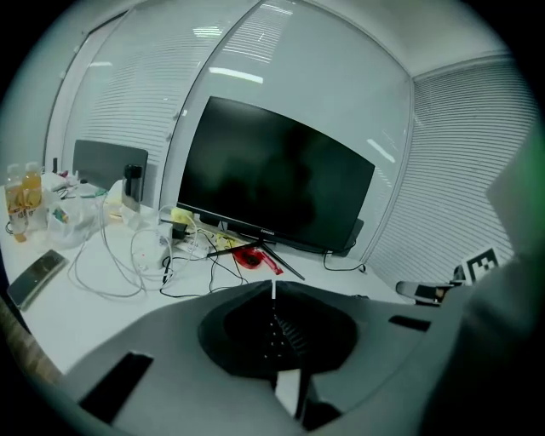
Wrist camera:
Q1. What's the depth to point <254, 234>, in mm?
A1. ~550 mm.

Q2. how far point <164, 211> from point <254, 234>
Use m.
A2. ~0.44 m.

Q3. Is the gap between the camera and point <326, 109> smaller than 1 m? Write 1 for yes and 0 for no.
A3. 1

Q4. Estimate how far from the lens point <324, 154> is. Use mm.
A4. ~363 mm.

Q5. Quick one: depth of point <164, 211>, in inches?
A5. ~20 in.

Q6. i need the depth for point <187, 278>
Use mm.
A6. ~254 mm.

